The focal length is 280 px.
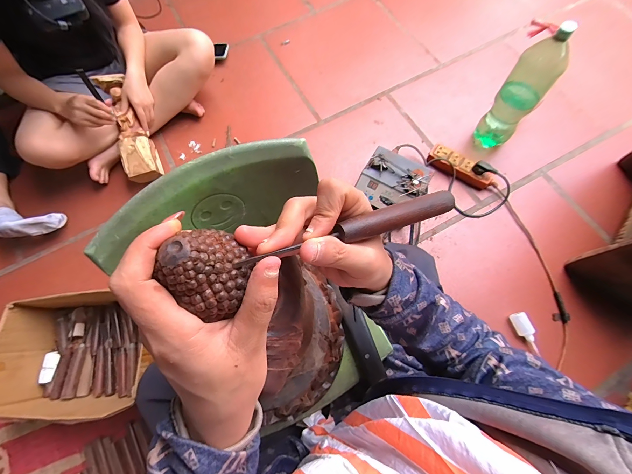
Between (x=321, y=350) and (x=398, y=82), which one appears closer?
(x=321, y=350)

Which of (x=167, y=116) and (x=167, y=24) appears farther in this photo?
(x=167, y=24)

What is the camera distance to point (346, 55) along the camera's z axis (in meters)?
1.00

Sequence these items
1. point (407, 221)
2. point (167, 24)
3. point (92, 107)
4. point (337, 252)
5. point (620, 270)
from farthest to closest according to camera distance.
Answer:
point (167, 24) > point (92, 107) > point (620, 270) > point (407, 221) > point (337, 252)

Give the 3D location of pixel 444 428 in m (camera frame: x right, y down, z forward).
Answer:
(0.104, 0.154, 0.224)

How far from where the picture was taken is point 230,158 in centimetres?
32.8

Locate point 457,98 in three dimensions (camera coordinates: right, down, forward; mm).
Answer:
(474, -463, 932)

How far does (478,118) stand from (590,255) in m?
0.47

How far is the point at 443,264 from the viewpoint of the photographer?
75.8cm

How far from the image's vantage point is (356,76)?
964 millimetres

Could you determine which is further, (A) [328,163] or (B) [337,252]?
(A) [328,163]

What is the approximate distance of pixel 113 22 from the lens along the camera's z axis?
79.2 cm

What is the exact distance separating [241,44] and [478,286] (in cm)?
115.0

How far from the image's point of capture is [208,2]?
1112 mm

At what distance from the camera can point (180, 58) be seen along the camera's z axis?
0.80 m

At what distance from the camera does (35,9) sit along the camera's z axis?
1.793 feet

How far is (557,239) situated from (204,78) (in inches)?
46.64

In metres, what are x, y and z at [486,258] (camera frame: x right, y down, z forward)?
(0.459, 0.057, 0.745)

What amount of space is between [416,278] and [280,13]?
4.099 feet

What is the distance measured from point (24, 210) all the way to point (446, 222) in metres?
1.27

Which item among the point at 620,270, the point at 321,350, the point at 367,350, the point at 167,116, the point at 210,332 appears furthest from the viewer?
the point at 167,116

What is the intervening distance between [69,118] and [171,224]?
0.86m

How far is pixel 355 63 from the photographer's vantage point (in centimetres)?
98.4
